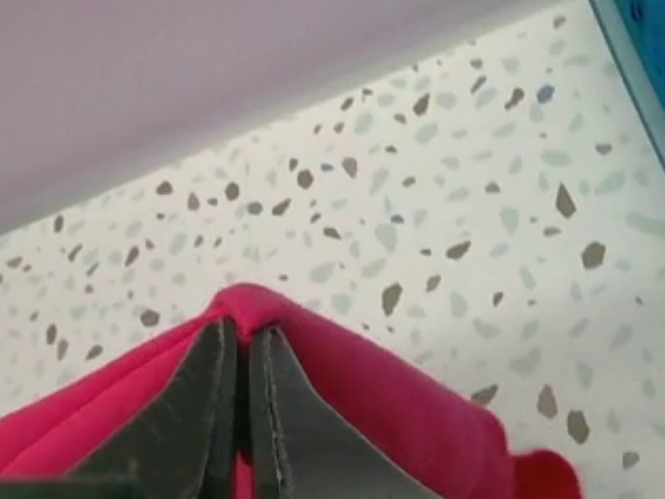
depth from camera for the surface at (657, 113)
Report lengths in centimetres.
Close to 49 centimetres.
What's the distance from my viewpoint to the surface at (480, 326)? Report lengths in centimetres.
Depth: 57 centimetres.
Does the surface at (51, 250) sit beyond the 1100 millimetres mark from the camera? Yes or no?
no
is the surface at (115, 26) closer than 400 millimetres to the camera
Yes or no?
no
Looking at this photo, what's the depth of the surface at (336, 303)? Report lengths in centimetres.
Somewhere near 63 centimetres.
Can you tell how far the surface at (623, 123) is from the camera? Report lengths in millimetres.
Maybe 588 millimetres.
